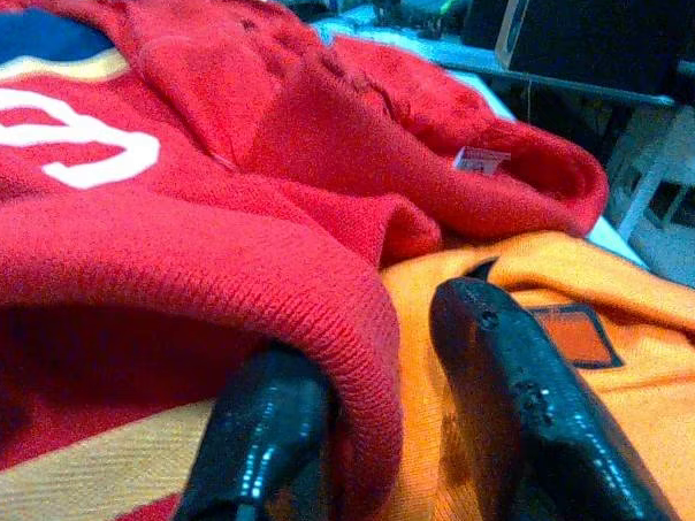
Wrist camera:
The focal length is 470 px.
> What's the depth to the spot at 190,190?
11.3 centimeters
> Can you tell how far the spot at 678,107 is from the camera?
79.1 centimeters
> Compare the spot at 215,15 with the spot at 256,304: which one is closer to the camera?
the spot at 256,304
